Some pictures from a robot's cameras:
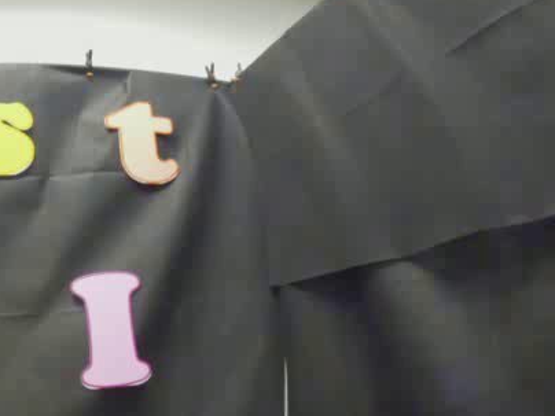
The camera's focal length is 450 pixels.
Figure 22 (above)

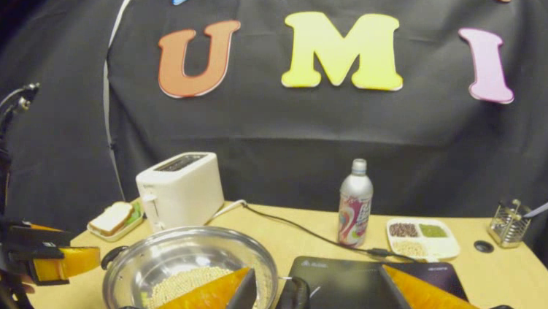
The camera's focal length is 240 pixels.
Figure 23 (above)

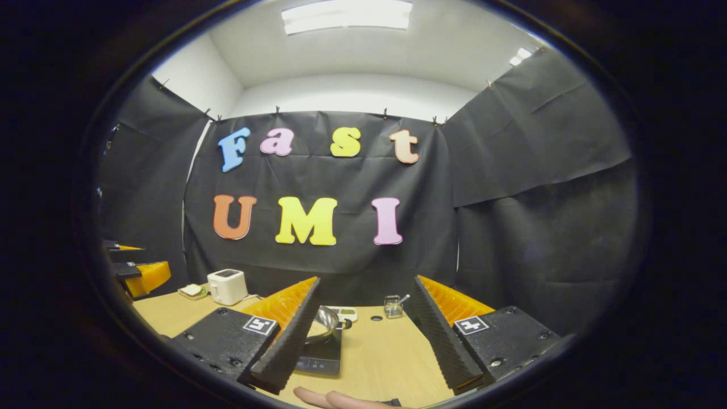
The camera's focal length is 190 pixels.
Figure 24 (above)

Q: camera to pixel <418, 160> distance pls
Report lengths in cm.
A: Roughly 114.5 cm.
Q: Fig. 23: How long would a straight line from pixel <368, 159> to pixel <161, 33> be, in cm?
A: Just about 96.1 cm.
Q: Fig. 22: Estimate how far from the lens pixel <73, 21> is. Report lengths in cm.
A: 184.5 cm or so.
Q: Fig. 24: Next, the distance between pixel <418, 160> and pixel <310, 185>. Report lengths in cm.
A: Around 72.5 cm, point to point.
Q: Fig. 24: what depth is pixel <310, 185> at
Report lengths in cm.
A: Depth: 108.3 cm.
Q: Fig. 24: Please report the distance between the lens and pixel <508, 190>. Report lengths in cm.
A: Somewhere near 62.6 cm.
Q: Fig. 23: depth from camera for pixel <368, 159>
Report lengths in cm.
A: 65.3 cm.
